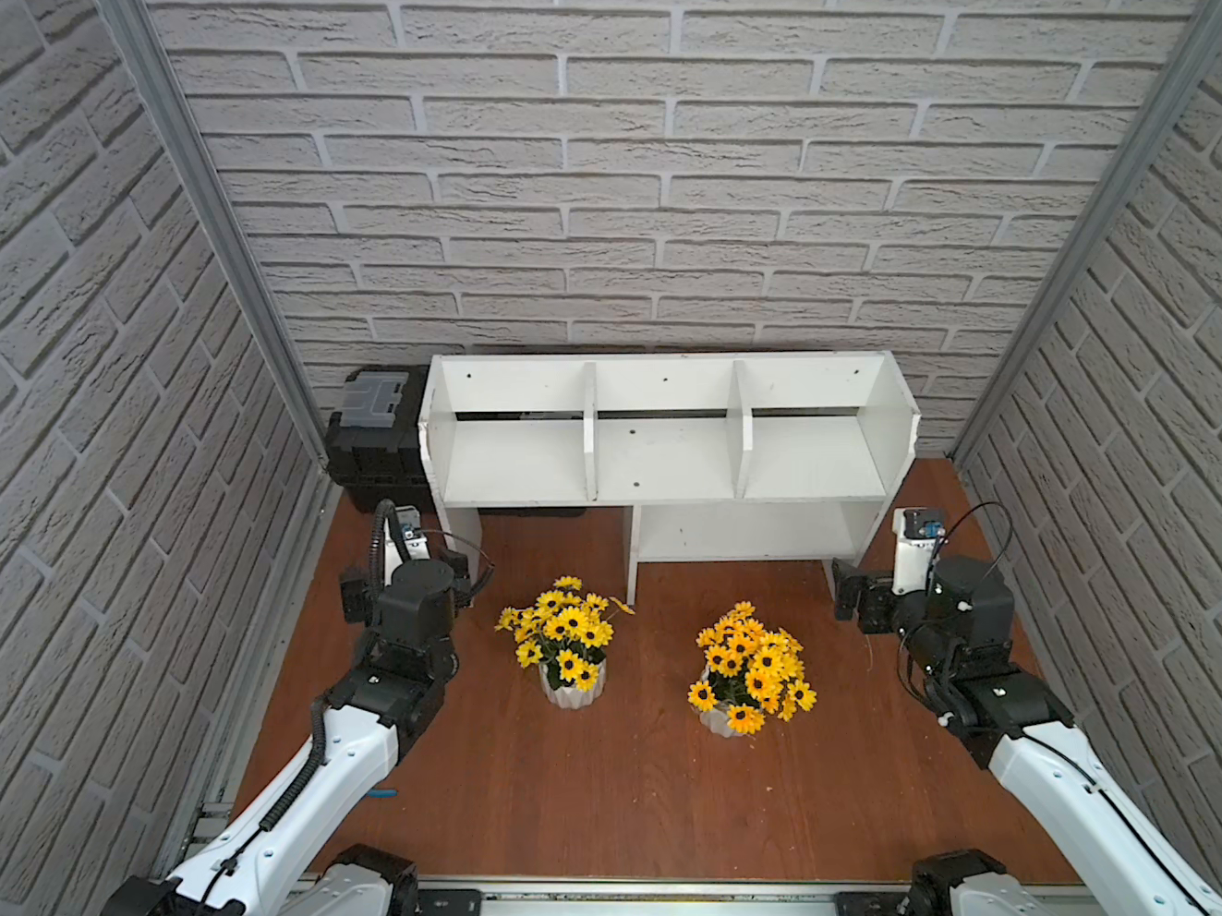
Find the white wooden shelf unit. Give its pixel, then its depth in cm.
(716, 453), 89.4 cm
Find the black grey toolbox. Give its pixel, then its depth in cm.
(373, 444), 102.6 cm
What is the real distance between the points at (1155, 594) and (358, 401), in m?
1.13
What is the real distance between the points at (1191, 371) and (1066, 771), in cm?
55.7
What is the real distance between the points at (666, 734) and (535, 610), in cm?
25.2
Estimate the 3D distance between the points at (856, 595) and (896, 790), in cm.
31.2
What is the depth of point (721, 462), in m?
0.89
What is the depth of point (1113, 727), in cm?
90.0
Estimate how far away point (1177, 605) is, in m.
0.79
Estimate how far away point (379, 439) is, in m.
1.02
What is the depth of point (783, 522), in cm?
96.8
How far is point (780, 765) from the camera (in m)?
0.88
